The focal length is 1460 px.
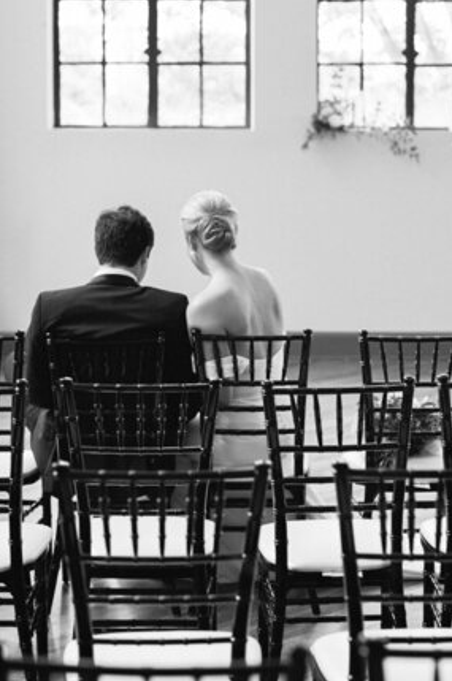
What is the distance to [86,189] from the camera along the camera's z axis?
1089 cm

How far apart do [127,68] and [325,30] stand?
1542mm

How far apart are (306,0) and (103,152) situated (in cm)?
190

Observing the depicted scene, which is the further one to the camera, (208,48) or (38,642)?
(208,48)

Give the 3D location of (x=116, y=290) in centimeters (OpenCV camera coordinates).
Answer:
(-35, -16, 467)

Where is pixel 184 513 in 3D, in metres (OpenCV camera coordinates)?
(-0.11, 0.44, 3.73)

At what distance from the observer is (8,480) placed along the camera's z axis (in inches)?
159

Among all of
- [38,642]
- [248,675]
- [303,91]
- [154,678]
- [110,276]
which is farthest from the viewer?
[303,91]

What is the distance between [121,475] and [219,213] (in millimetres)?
2398

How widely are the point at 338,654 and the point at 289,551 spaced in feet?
2.48

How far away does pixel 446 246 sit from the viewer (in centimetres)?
1100

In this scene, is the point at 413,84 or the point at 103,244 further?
the point at 413,84

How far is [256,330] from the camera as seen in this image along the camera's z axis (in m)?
5.02

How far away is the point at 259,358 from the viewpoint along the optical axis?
5038 mm

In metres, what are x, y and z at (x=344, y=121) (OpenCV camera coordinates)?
(0.89, -1.64, 10.85)

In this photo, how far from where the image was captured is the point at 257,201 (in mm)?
10918

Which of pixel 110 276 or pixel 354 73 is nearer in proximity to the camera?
pixel 110 276

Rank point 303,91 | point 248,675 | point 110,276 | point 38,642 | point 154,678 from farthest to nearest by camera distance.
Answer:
point 303,91 > point 110,276 > point 38,642 > point 154,678 > point 248,675

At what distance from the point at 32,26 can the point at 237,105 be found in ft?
5.42

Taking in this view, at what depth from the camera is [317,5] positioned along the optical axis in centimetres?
1091

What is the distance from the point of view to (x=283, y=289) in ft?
36.0

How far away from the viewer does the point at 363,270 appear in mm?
11002

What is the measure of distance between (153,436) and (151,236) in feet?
2.46
